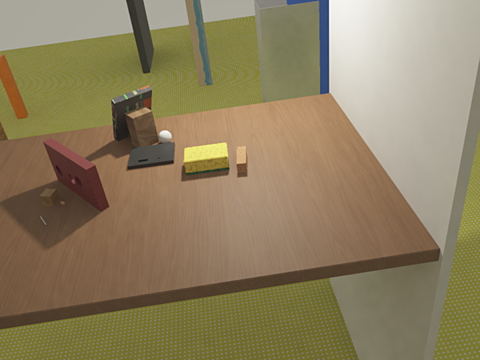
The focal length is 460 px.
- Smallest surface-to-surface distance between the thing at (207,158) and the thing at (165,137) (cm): 11.0
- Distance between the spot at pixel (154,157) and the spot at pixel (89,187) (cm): 21.7
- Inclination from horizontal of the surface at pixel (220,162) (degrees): 90
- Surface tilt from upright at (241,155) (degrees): 90
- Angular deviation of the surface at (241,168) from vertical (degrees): 0
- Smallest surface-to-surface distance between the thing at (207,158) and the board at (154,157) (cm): 3.2
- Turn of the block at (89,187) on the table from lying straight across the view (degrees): 45
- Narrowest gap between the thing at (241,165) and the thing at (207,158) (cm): 1.9
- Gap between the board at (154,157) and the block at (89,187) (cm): 11.4
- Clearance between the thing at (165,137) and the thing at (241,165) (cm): 20.4
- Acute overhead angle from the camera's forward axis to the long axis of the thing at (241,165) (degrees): 5
